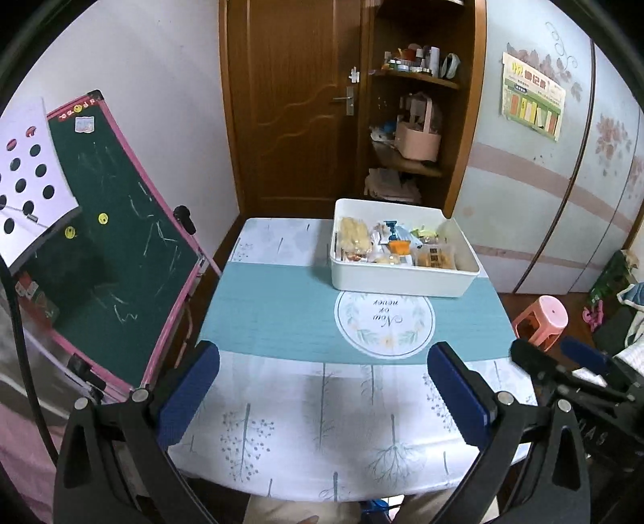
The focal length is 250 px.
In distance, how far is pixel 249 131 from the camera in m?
1.371

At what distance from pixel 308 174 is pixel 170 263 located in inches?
47.11

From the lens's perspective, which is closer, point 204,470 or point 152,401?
point 152,401

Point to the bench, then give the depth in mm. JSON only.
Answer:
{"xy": [281, 403], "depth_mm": 338}

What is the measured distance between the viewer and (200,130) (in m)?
1.050

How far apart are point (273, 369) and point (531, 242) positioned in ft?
4.851

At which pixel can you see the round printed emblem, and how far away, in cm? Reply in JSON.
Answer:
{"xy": [384, 322], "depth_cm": 44.6}

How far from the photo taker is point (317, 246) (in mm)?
605

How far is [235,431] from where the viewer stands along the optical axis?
0.982ft

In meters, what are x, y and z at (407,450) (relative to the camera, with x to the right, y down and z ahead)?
(0.127, 0.259, 0.279)

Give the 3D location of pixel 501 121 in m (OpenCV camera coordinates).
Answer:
(0.728, -0.609, 0.652)

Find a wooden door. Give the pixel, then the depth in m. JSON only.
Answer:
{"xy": [290, 101], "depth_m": 1.225}

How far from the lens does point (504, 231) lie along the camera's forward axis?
101.9 centimetres

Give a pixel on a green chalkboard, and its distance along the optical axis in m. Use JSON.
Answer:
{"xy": [113, 250], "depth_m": 0.439}

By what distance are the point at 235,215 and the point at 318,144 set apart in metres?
0.792

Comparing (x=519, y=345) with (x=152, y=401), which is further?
(x=519, y=345)

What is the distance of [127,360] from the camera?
0.426 meters

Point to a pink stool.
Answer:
(541, 318)

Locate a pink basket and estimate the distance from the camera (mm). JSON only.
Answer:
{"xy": [416, 139], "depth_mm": 917}

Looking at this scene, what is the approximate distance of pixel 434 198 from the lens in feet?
3.471

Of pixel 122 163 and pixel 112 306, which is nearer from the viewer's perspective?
pixel 112 306

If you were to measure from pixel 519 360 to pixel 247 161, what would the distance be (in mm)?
1748

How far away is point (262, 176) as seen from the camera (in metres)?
1.604
